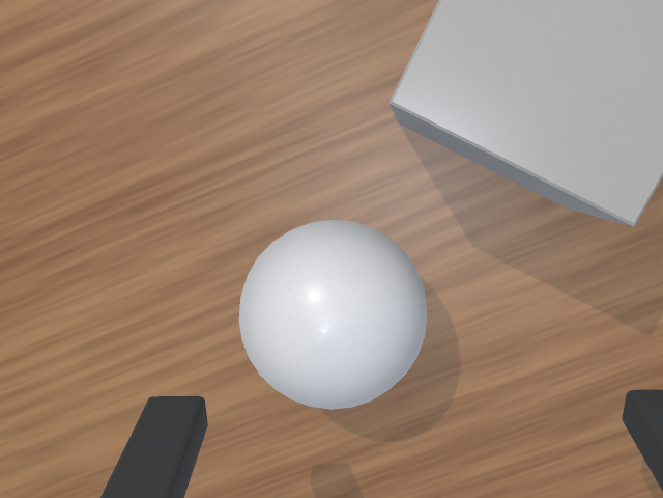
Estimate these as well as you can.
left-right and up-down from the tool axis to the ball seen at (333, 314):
1.7 cm left; 1.0 cm up
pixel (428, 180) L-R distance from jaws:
0.8 cm right
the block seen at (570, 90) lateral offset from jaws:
2.8 cm right
